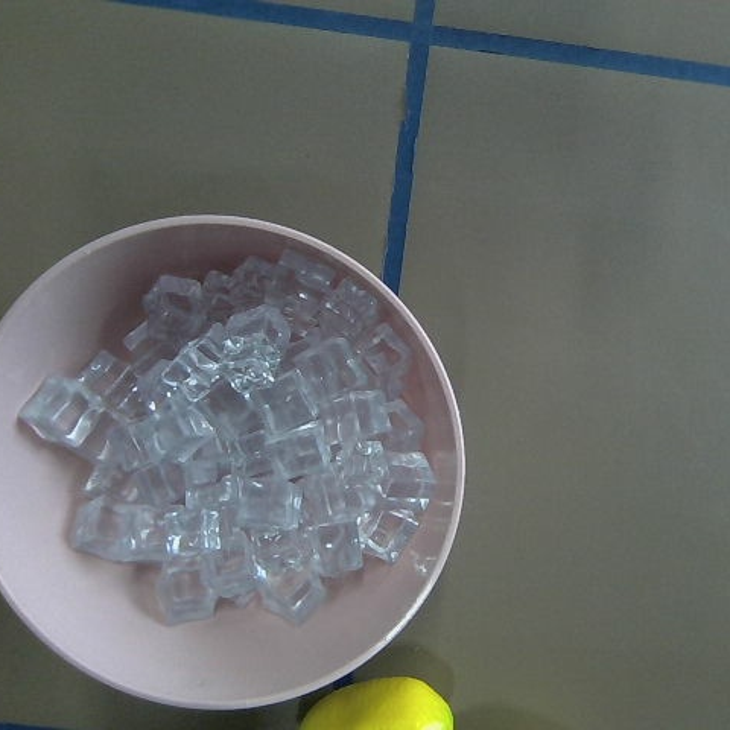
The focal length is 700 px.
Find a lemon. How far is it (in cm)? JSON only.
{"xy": [391, 703], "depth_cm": 35.6}
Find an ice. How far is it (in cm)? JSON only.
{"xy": [186, 596], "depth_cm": 33.5}
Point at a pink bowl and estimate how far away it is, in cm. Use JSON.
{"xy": [92, 607], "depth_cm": 31.4}
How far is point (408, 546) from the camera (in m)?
0.33
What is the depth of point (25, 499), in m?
0.31
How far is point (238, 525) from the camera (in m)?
0.33
